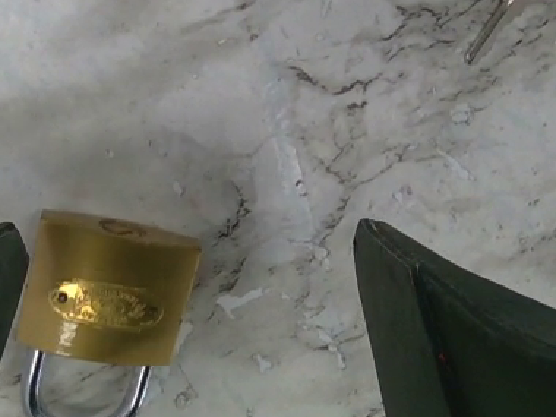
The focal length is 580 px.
depth of the spot at (271, 66) - 175 mm
true distance the spot at (346, 160) to the spot at (170, 252) - 66 mm
the spot at (346, 160) range from camera - 192 mm
foreground pick, the spot at (512, 91) vs the spot at (167, 15) - the spot at (167, 15)
the spot at (518, 173) depth estimate - 213 mm
